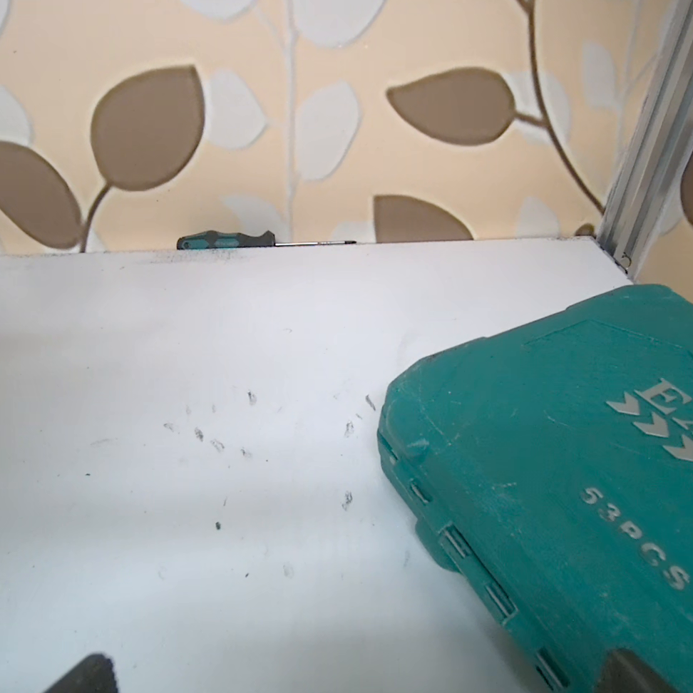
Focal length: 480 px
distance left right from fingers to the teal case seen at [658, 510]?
4.3 inches right.
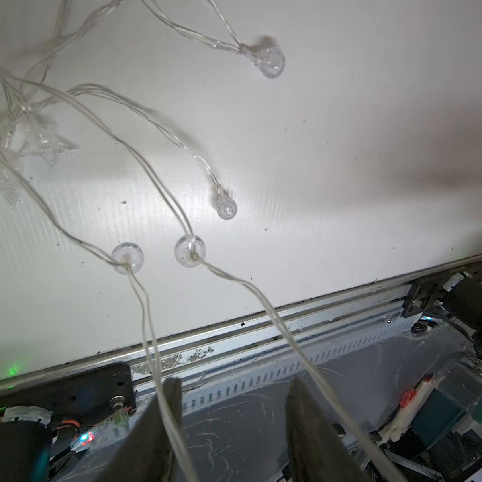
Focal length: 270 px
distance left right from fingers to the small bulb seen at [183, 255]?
1.7 inches left.
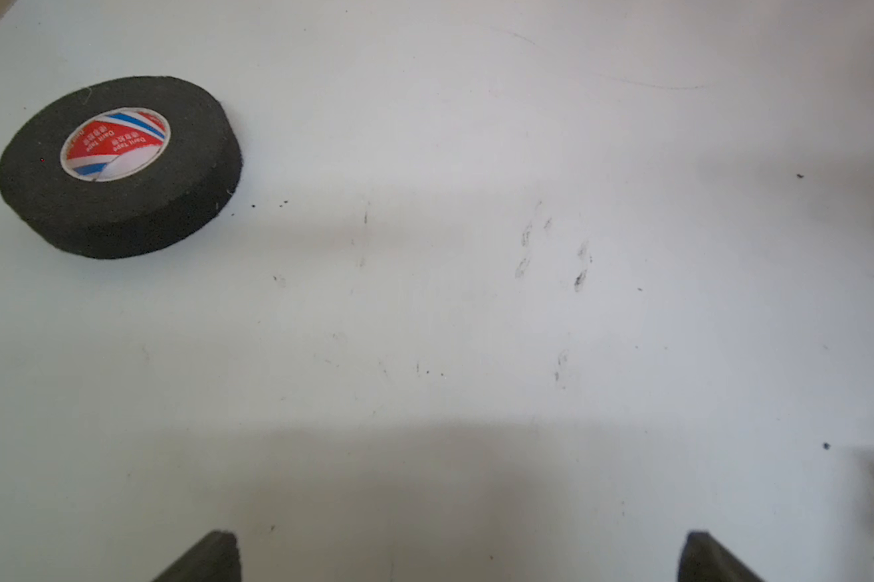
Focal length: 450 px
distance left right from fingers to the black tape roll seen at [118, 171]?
5.5 inches left.
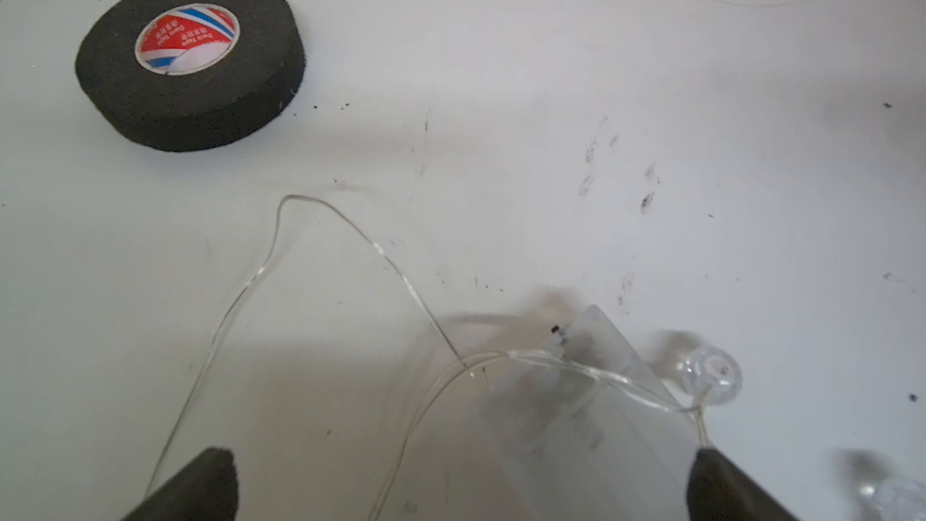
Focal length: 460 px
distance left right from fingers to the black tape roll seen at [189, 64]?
4.4 inches left.
